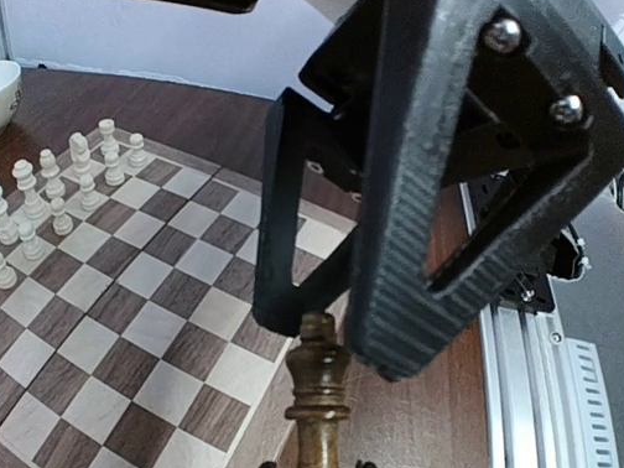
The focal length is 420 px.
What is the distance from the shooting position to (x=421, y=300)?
69mm

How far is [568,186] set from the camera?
75 mm

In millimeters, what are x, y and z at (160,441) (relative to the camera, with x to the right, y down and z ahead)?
(-80, 107, 188)

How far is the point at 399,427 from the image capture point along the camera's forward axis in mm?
242

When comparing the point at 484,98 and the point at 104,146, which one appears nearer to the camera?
the point at 484,98

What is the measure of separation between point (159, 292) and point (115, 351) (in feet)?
0.160

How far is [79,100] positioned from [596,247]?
65.1 centimetres

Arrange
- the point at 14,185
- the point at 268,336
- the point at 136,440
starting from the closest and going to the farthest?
the point at 136,440 → the point at 268,336 → the point at 14,185

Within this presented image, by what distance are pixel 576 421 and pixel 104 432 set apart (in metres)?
0.331

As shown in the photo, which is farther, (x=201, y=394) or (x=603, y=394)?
(x=603, y=394)

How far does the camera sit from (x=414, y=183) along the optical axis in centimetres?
6.6

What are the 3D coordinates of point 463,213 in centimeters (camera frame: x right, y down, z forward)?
(15.7, -2.3, 41.4)

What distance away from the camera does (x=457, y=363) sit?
28.5 cm

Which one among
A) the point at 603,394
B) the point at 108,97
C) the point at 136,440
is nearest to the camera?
the point at 136,440

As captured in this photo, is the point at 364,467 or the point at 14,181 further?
the point at 14,181

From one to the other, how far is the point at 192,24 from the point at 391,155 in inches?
21.22

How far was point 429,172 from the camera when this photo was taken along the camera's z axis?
2.61 inches

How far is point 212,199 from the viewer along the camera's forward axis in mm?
320

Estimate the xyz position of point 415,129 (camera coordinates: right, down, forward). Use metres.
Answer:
(0.017, -0.017, 0.064)

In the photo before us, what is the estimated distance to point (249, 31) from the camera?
1.640 feet

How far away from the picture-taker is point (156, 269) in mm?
265

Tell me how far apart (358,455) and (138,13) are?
22.95 inches

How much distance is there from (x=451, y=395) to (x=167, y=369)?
0.189 meters
